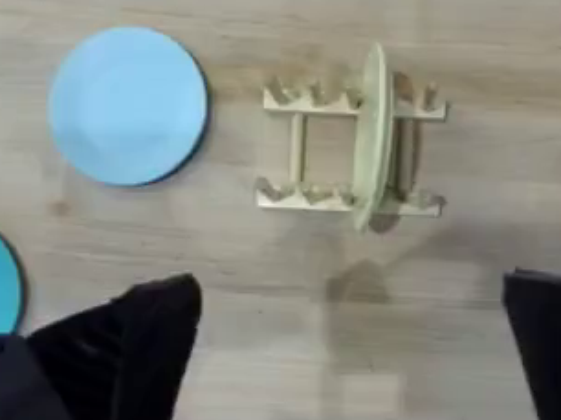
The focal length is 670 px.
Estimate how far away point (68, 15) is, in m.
0.49
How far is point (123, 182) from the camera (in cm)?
47.6
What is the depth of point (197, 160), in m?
0.48
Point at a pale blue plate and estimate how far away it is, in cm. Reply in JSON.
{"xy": [129, 94], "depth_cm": 48.3}
